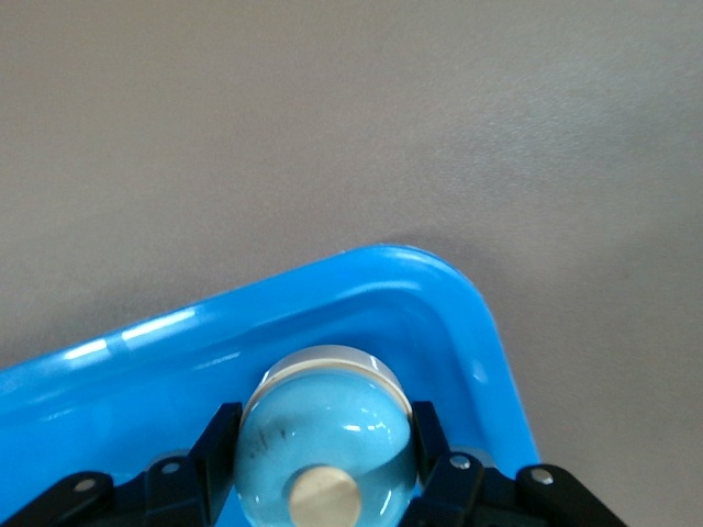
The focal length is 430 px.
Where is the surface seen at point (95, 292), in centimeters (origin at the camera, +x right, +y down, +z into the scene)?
(-10.5, 1.1, 17.1)

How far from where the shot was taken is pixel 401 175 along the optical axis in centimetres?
16.6

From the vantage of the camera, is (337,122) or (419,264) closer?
(419,264)

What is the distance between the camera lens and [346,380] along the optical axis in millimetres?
129

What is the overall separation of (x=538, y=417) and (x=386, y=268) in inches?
3.69

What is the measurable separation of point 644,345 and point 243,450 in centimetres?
15.5

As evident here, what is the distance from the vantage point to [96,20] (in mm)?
166

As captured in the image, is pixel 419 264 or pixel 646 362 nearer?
pixel 419 264

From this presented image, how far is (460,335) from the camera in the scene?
0.137 metres

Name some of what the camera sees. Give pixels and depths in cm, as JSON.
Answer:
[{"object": "blue bell", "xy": [327, 439], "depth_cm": 11.8}]

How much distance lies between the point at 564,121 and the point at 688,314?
9.0 centimetres

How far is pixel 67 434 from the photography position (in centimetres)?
16.9

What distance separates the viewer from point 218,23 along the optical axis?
16.5 centimetres

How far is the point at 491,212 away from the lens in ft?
0.543

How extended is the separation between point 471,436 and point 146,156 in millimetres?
162

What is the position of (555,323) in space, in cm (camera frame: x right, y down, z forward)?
(7.9, 2.3, 16.7)

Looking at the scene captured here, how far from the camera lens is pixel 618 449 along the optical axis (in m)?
0.169
